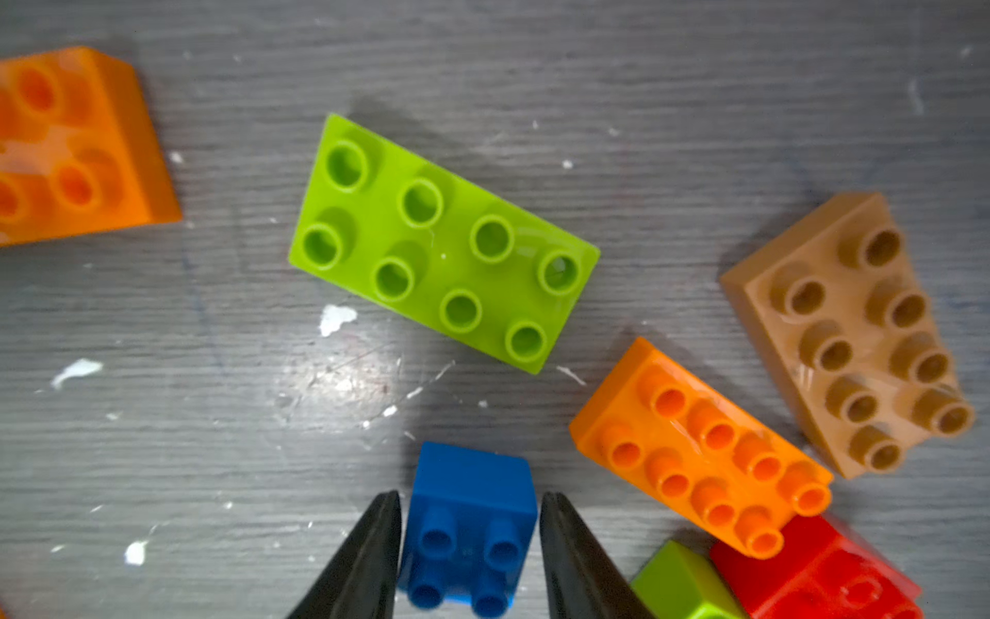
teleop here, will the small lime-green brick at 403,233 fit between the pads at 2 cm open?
No.

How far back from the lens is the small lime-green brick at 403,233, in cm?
7.4 cm.

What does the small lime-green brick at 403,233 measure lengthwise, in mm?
61 mm.

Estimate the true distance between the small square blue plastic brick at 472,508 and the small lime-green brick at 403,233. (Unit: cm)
6.3 cm.

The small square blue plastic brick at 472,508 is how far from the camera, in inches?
3.3 in.

